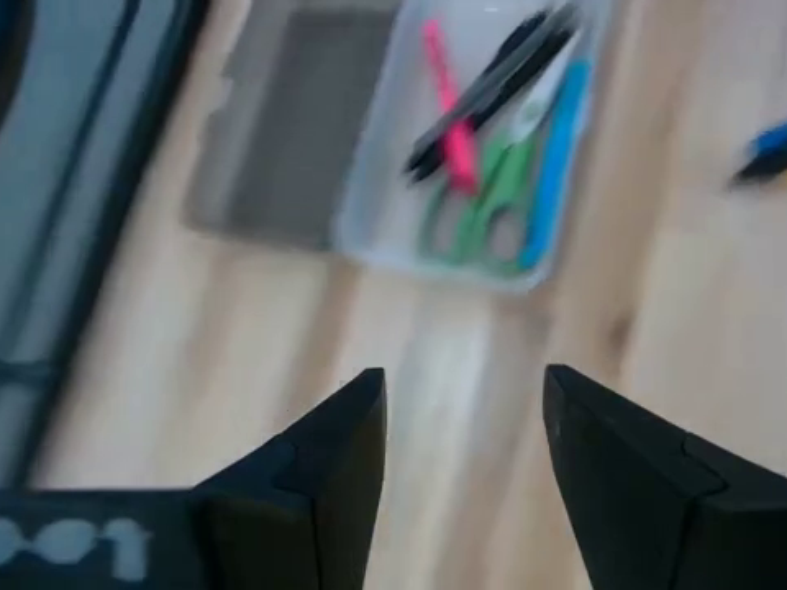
If a marble started at the blue pen @ column 558, row 154 and rolled straight toward the left edge of the photo, would it cross the photo's centre line?
A. yes
B. no
A

Someone sharing the camera's viewpoint is told to glance toward the blue pen @ column 558, row 154. With 12 o'clock straight ahead, should they glance nearer 9 o'clock or 3 o'clock?
A. 3 o'clock
B. 9 o'clock
A

